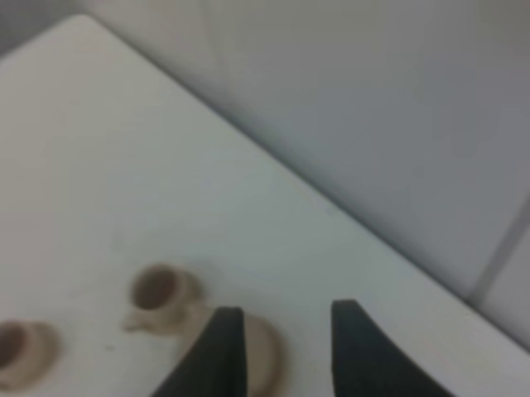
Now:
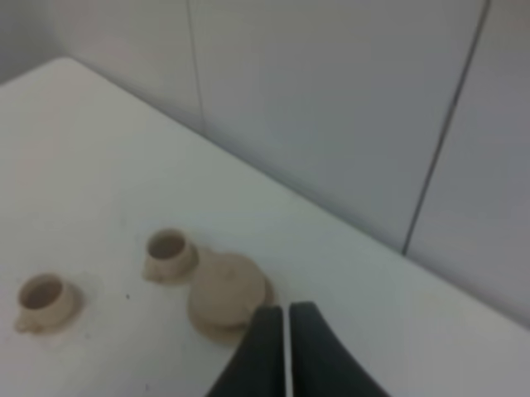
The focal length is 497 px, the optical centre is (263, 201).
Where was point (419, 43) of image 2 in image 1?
out of view
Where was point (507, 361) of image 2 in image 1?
out of view
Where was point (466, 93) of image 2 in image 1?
out of view
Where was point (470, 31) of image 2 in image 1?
out of view
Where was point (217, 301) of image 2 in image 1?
hidden
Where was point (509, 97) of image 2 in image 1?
out of view
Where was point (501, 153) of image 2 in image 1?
out of view
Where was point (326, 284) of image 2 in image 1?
hidden
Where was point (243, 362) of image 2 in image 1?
on the gripper
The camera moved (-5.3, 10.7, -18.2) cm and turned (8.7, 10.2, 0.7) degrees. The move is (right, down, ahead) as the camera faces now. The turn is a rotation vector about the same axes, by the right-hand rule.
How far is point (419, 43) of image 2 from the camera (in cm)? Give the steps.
In image 1: out of view, so can't triangulate
Depth: about 45.4 cm
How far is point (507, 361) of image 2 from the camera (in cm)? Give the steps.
In image 1: out of view, so can't triangulate
Depth: about 56.2 cm
